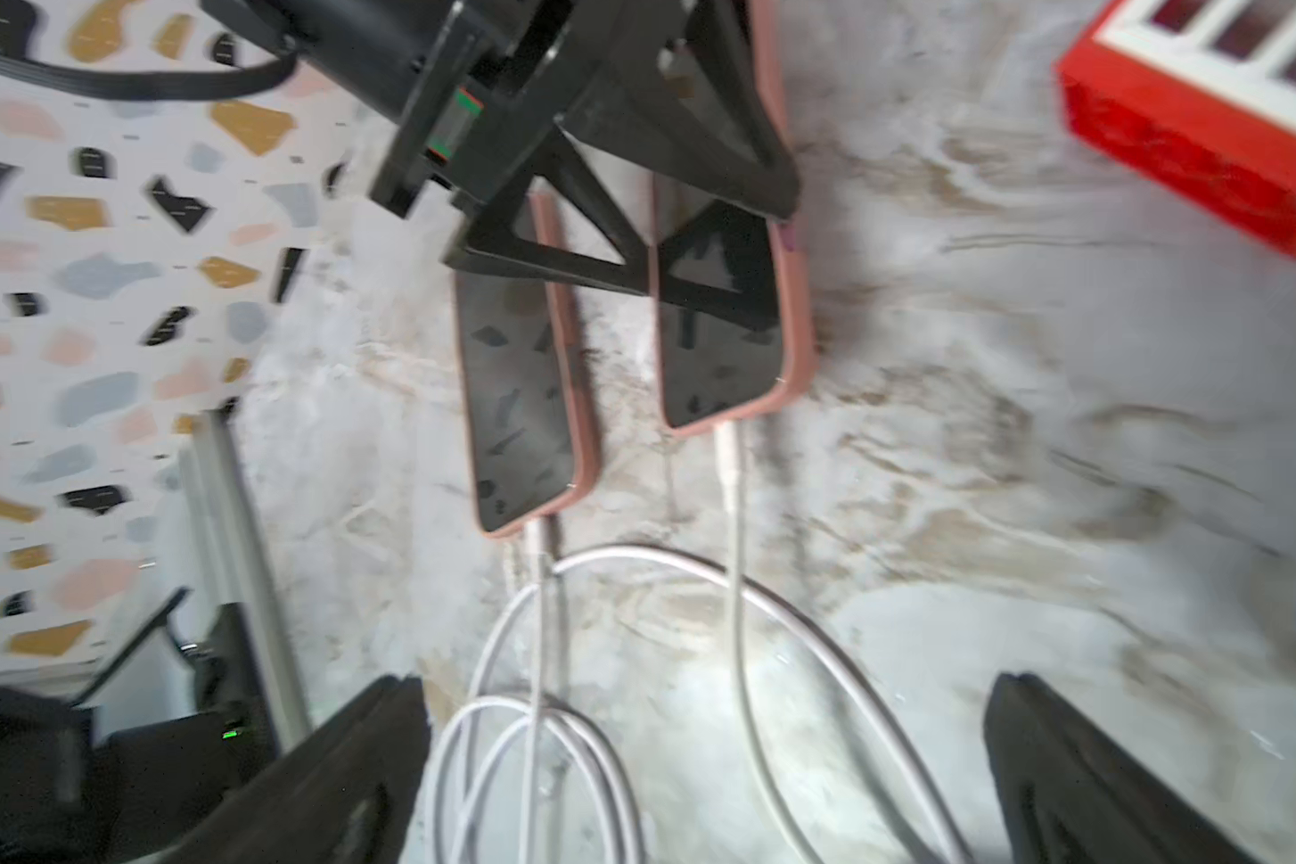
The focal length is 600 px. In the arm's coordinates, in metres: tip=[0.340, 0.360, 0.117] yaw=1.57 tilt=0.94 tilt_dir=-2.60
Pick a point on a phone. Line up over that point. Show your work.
Phone: pixel (724, 351)
Going straight down, the gripper lands at: (912, 644)
Offset right in the image ≈ -0.050 m
Offset up in the image ≈ 0.085 m
Image right, in the arm's axes = (cos(yaw), sin(yaw)) = (cos(1.57), sin(1.57)) = (0.001, 1.000)
Image up, in the arm's axes = (-sin(yaw), cos(yaw)) = (-1.000, 0.001)
Move = offset right × image right + offset up × image up = -0.050 × (0.001, 1.000) + 0.085 × (-1.000, 0.001) = (-0.085, -0.050) m
Goal = tip + move = (0.340, 0.360) + (-0.085, -0.050) = (0.255, 0.310) m
Distance to move = √((-0.085)² + (-0.050)²) = 0.099 m
Lined up to begin with (within 0.02 m)? 0.099 ≥ 0.02, so no
